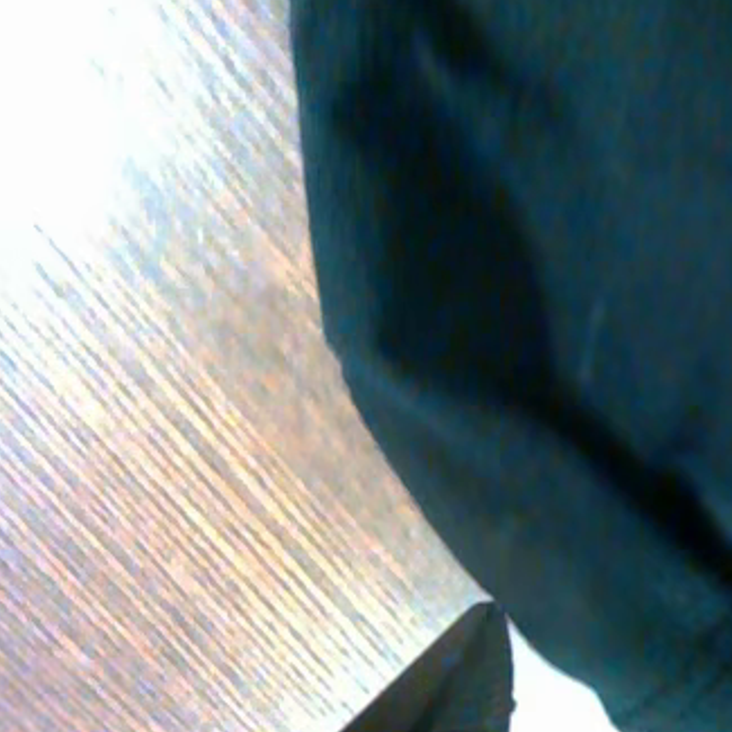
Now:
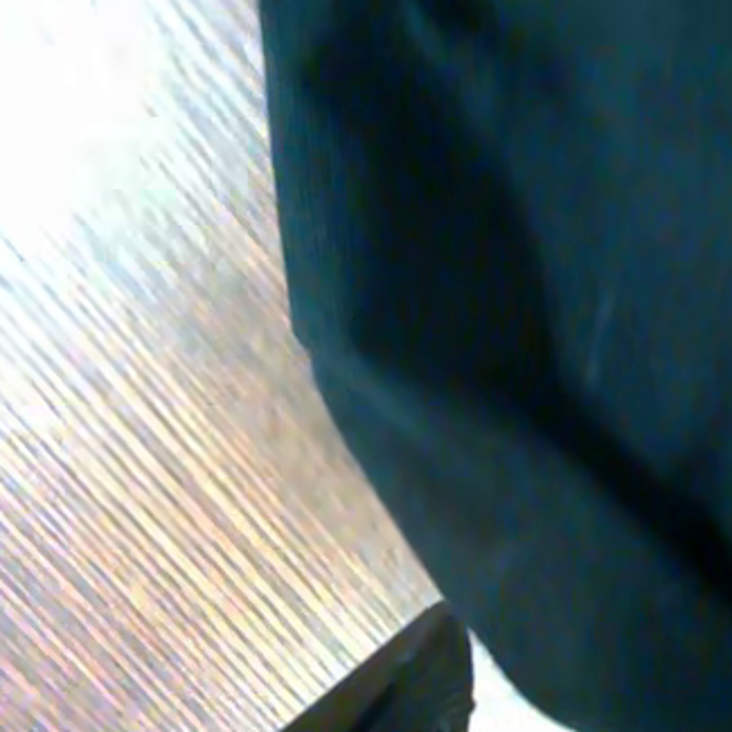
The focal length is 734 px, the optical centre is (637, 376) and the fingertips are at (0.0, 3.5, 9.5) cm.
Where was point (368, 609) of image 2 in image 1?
[385, 584]
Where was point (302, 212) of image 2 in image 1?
[333, 234]
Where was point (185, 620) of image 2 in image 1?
[221, 594]
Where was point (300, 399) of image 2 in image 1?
[324, 396]
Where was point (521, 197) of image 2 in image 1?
[526, 216]
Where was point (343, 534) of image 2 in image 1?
[362, 515]
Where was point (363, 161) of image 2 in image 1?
[384, 185]
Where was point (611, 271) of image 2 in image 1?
[602, 285]
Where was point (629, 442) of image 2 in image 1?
[618, 433]
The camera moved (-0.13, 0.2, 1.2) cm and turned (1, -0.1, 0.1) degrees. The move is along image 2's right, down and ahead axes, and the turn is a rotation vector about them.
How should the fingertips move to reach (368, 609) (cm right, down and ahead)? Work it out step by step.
In image 1: (385, 584)
Lens distortion: small
Without the rotation = (385, 584) rotated by (-1, 0.1, -0.1) degrees = (386, 598)
Parallax in x = 386 − 368 = 18 px
Pixels from centre = 386 − 637 = -251 px
Depth = (focal length × move right − pixels from centre × move ahead) ÷ parallax = (734 × (-0.13) − (-251) × 1.2) ÷ 18 = (-95.42 − (-301.2)) ÷ 18 = 205.78 ÷ 18 = 11.4 cm
Right of the camera = (x − centre x) × depth ÷ focal length = (368 − 637) × 11.4 ÷ 734 = -4.2 cm
Down from the camera = (y − centre y) × depth ÷ focal length = (609 − 376) × 11.4 ÷ 734 = 3.6 cm
Offset = (right, down, depth) − fingertips = (-4.2, 3.6, 11.4) − (0.0, 3.5, 9.5) = (-4.2, 0.1, 1.9) cm
Between the fingers? no
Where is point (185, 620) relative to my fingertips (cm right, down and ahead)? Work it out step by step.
In image 1: (221, 594)
Lens distortion: small
Without the rotation = (221, 594) rotated by (-1, 0.1, -0.1) degrees = (221, 609)
Parallax in x = 221 − 185 = 36 px
Pixels from centre = 221 − 637 = -416 px
Depth = (focal length × move right − pixels from centre × move ahead) ÷ parallax = (734 × (-0.13) − (-416) × 1.2) ÷ 36 = (-95.42 − (-499.2)) ÷ 36 = 403.78 ÷ 36 = 11.2 cm
Right of the camera = (x − centre x) × depth ÷ focal length = (185 − 637) × 11.2 ÷ 734 = -6.9 cm
Down from the camera = (y − centre y) × depth ÷ focal length = (620 − 376) × 11.2 ÷ 734 = 3.7 cm
Offset = (right, down, depth) − fingertips = (-6.9, 3.7, 11.2) − (0.0, 3.5, 9.5) = (-6.9, 0.2, 1.7) cm
Between the fingers? no
